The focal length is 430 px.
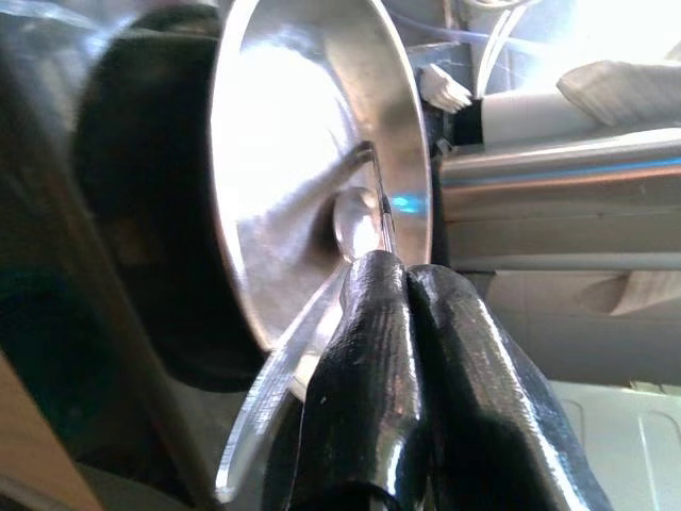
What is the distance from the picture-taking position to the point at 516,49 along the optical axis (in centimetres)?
50.3

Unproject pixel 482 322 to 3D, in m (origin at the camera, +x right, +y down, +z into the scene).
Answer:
(0.023, 0.012, 0.067)

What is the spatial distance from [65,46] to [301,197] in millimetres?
108

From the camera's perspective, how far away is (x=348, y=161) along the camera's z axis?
0.233m

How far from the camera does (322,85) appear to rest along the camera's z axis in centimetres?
20.6

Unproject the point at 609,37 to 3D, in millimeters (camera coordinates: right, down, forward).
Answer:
(334, -264, 520)

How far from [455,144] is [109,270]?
402 mm

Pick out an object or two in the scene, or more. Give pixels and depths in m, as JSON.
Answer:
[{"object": "spoon", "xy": [356, 221], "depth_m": 0.224}]

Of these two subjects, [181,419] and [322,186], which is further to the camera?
[322,186]

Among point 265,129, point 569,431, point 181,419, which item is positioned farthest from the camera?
point 265,129

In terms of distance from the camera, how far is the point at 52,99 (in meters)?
0.104

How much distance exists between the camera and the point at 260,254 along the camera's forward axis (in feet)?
0.566

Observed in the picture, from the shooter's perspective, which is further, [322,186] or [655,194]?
[655,194]

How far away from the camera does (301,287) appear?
0.661ft

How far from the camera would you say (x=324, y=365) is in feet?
0.205

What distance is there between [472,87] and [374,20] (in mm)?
344

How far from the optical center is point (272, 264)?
0.185 meters

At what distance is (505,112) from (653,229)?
0.189m
